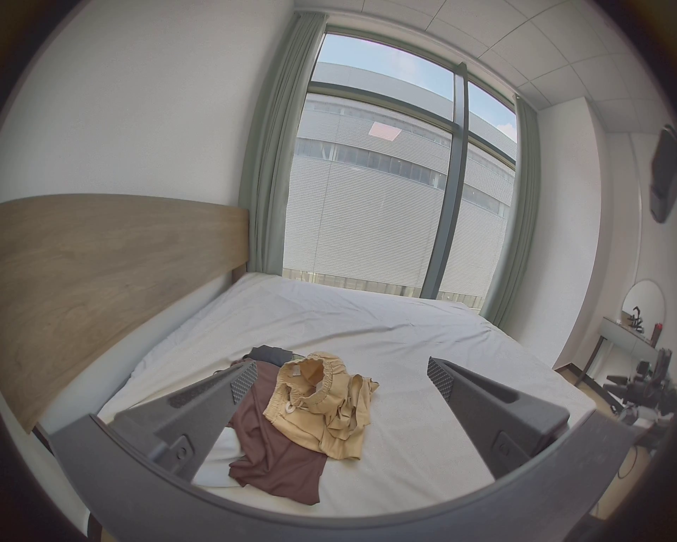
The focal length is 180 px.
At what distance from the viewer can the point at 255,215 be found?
3.989 feet

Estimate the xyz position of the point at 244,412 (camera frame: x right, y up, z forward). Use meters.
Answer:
(-0.203, -0.306, 0.305)

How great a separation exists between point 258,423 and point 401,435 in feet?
1.185

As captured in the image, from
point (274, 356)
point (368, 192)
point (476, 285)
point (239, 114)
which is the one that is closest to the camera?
point (274, 356)

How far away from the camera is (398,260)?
1.583 metres

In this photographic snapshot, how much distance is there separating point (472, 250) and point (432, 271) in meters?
0.472

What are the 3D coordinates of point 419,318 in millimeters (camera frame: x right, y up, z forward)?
(522, -305, 1097)

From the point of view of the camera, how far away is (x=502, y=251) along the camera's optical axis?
1.425 meters

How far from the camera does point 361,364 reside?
24.65 inches

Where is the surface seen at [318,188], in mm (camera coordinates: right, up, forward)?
(-162, 663, 1379)

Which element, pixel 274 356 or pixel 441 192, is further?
pixel 441 192

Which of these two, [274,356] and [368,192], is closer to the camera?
[274,356]

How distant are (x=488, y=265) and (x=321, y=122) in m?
2.094

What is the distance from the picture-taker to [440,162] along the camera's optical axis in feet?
4.569

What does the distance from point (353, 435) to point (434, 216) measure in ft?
5.576

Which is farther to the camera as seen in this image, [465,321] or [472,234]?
[472,234]

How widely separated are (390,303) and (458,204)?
106.6 cm

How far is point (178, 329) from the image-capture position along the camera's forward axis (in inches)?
22.30

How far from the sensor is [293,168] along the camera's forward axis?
4.342 ft

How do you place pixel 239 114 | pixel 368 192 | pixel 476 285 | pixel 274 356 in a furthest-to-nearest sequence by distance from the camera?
pixel 476 285 > pixel 368 192 > pixel 239 114 > pixel 274 356

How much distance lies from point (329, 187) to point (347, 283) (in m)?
0.817

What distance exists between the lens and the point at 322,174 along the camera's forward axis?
1355 mm

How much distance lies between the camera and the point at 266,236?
1.267m
